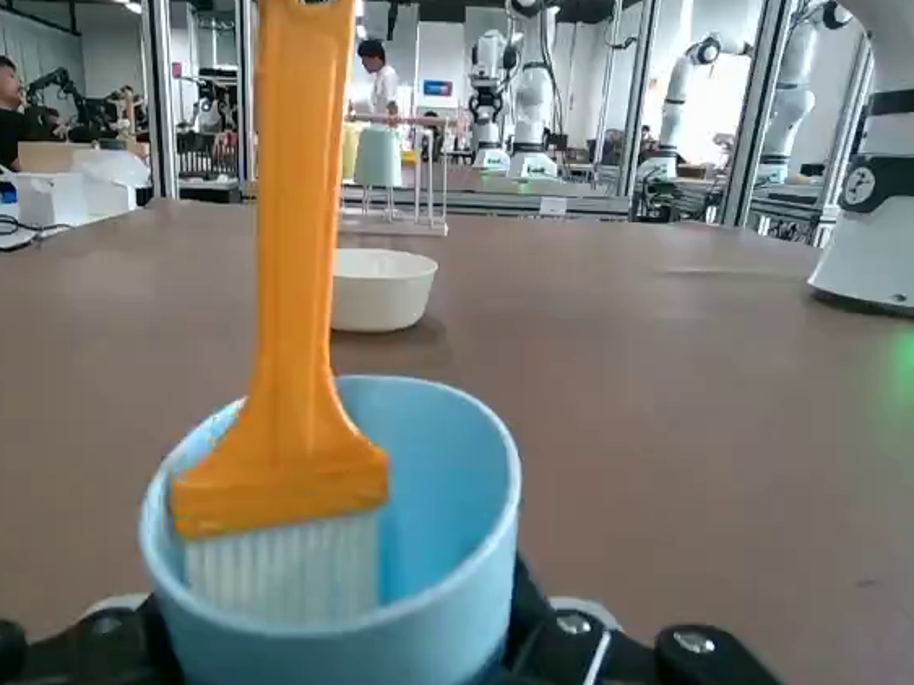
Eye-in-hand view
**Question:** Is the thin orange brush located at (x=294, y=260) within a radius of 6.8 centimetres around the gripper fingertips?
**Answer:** No

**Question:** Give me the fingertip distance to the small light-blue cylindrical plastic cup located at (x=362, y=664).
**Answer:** 7.2 centimetres

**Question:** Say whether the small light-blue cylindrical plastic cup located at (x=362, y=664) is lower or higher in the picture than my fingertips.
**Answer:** Lower

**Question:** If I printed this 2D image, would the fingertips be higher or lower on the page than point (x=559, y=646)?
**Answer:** Higher

